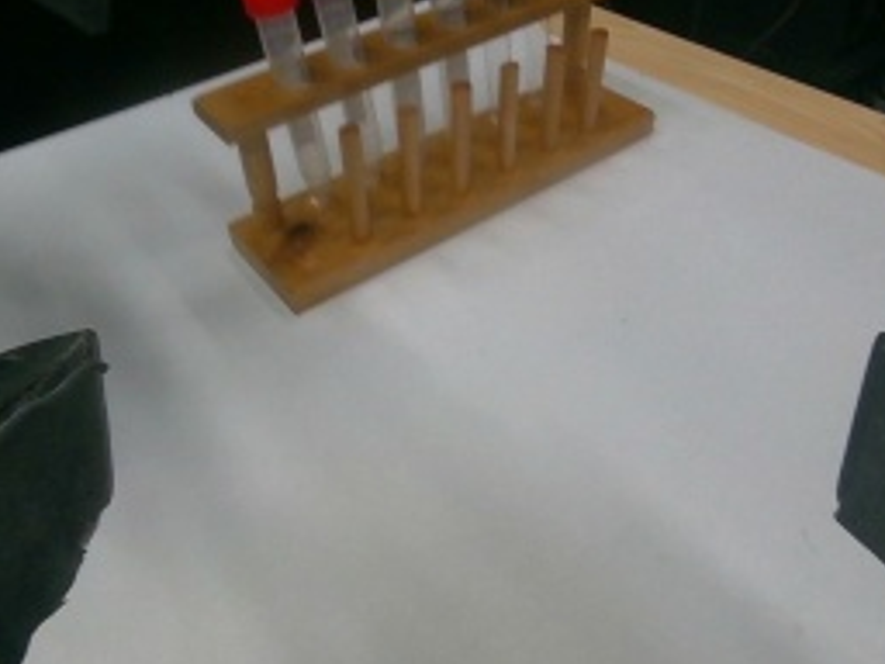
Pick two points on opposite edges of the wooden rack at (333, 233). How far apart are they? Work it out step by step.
Physical size ~ 19.3 cm
Edges: (254, 201), (601, 64)
Size in the image = sqrt((601 - 254)**2 + (201 - 64)**2) = 373 px
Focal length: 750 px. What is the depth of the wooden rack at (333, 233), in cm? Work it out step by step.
Distance from the camera = focal length * physical size / size in the image = 750 * 19.3 / 373 = 38.8 cm
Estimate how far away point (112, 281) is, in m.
0.376
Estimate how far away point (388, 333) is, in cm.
33.5
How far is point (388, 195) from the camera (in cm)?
38.2
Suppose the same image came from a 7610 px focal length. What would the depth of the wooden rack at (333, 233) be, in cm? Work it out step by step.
Distance from the camera = focal length * physical size / size in the image = 7610 * 19.3 / 373 = 393.8 cm
